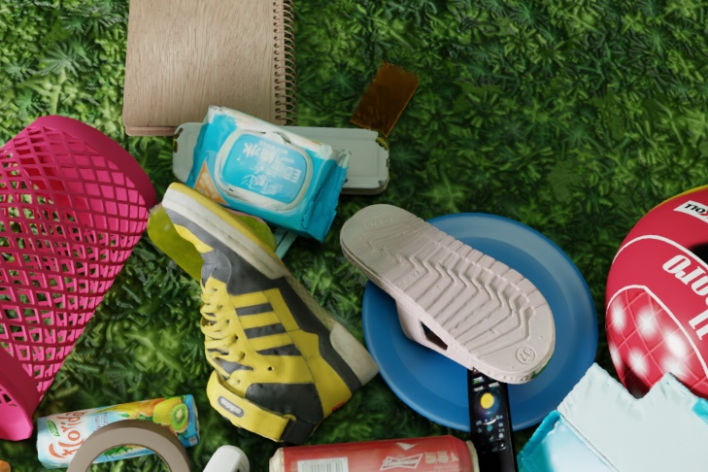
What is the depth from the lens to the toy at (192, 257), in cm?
79.0
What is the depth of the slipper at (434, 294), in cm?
80.1
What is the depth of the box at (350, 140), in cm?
87.8
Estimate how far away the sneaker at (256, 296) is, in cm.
73.1
